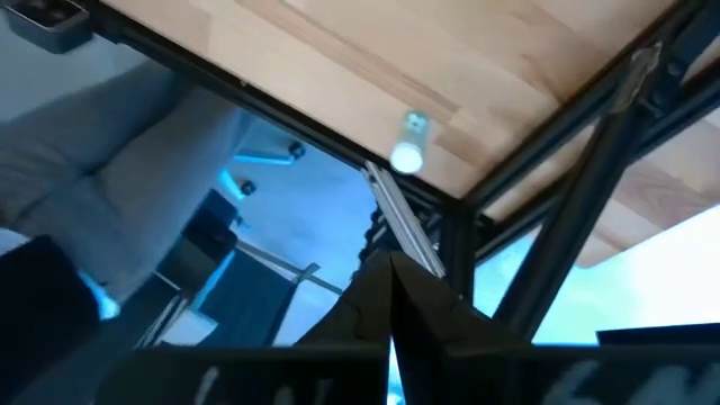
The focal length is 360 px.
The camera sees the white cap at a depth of 0.29 meters.
